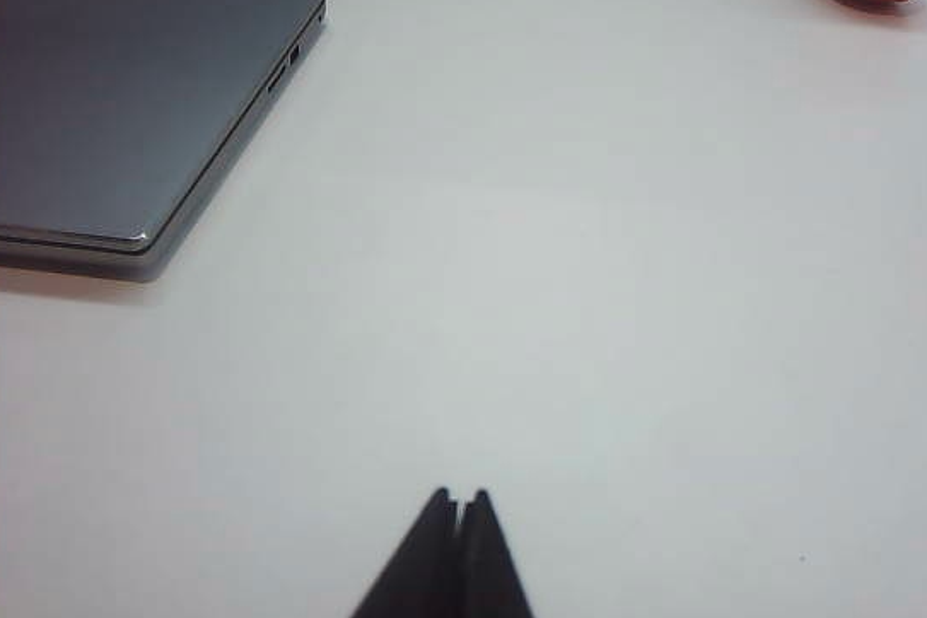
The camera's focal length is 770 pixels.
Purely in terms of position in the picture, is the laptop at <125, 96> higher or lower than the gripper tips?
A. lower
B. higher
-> B. higher
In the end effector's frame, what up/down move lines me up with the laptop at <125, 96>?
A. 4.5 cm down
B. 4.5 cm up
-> A. 4.5 cm down
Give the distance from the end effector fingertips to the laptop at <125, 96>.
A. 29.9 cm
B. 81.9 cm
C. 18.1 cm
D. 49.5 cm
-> A. 29.9 cm
